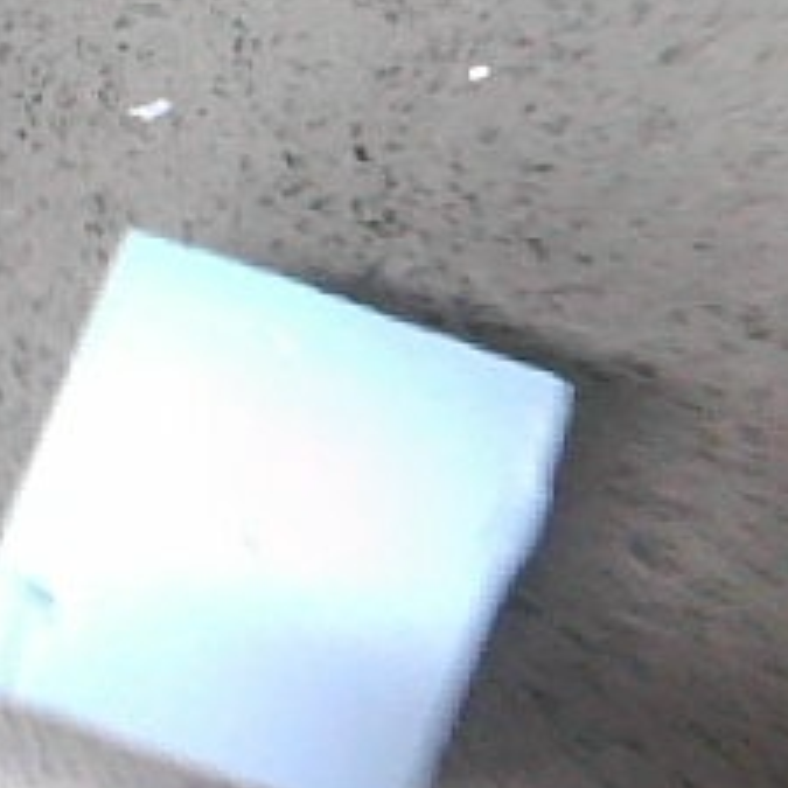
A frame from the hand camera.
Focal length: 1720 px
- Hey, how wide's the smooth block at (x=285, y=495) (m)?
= 0.059
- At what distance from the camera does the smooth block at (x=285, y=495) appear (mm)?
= 209
